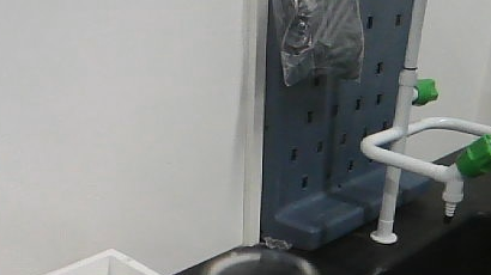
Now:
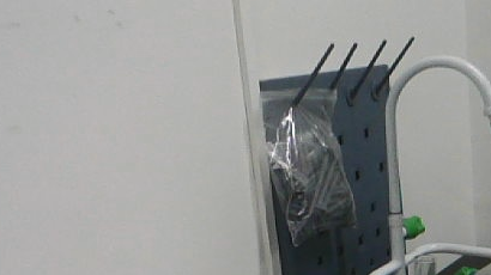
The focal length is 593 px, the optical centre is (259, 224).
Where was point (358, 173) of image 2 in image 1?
[371, 21]
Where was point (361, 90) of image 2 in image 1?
out of view
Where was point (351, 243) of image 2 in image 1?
[348, 104]
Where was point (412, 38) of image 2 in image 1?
out of view
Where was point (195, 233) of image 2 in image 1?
[166, 46]
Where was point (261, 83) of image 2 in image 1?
out of view
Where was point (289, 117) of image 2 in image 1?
out of view
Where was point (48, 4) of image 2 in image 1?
out of view
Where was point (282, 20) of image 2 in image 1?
out of view
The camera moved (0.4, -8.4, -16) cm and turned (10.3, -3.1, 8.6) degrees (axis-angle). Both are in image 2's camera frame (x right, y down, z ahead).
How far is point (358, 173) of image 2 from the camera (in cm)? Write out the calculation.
In image 1: (371, 21)
Lens distortion: small
Corrected for the turn = (371, 21) rotated by (-10.3, 3.1, -8.6) degrees = (376, 117)
Parallax in y = 117 - 173 = -56 px
Pixels from centre = 117 - 224 = -107 px
Depth = (focal length × move down - pixels from centre × move ahead) / parallax = (593 × (-8.4) - (-107) × (-16)) / (-56) = (-4981.2 - 1712) / (-56) = -6693.2 / (-56) = 119.5 cm
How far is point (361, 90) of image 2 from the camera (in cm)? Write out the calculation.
In image 1: out of view, so can't triangulate
Depth by eye ≈ 117.5 cm
